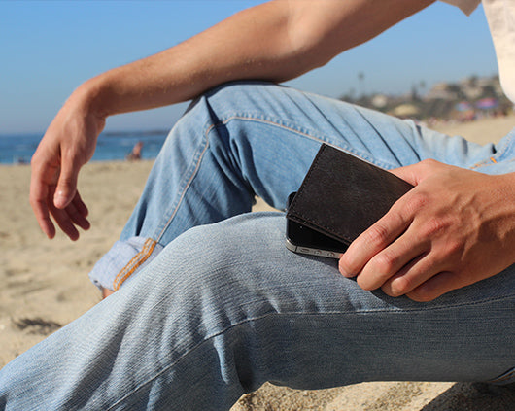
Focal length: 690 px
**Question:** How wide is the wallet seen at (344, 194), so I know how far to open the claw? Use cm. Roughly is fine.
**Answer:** Approx. 8 cm

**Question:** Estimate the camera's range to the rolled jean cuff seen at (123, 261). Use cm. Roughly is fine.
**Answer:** Approx. 76 cm

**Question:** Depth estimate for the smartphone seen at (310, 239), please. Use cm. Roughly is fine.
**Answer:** Approx. 60 cm

